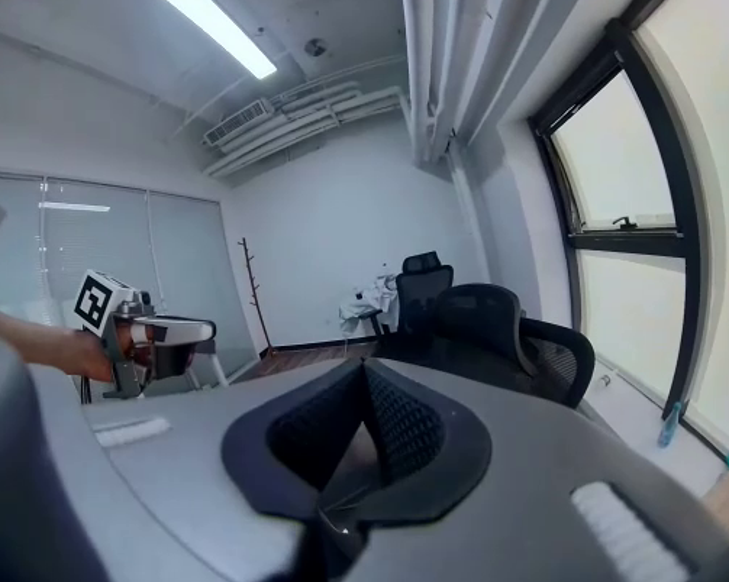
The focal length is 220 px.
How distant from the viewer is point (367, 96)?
5.451 feet

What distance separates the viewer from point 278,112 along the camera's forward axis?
180.7 centimetres

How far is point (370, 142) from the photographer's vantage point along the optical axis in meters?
2.181

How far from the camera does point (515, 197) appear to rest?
1.218m

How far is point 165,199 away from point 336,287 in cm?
224.8

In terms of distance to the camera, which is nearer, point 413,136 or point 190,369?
point 413,136

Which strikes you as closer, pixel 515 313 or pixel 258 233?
pixel 515 313

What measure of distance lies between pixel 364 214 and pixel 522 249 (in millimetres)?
1651

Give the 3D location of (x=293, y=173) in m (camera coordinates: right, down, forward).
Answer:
(-0.931, -1.497, 2.470)

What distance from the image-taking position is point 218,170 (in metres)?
2.309

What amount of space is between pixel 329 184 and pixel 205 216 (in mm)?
1700

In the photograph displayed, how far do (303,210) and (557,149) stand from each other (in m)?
2.580

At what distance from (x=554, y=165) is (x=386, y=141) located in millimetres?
1797

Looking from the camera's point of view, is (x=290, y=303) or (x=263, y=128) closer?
(x=263, y=128)

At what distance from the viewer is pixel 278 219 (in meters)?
2.628

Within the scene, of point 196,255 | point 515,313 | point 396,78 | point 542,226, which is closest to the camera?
point 515,313

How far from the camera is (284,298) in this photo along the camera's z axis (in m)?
2.840

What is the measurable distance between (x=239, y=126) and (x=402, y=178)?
75.91 inches

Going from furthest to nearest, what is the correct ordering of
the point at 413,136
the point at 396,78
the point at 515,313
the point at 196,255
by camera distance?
the point at 196,255, the point at 396,78, the point at 413,136, the point at 515,313

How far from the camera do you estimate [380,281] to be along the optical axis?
6.969 ft

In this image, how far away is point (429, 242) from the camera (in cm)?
229.1

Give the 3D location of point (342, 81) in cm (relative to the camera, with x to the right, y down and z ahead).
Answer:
(-24.6, -225.8, 171.3)

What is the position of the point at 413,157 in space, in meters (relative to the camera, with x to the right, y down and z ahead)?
(0.516, -1.362, 1.941)
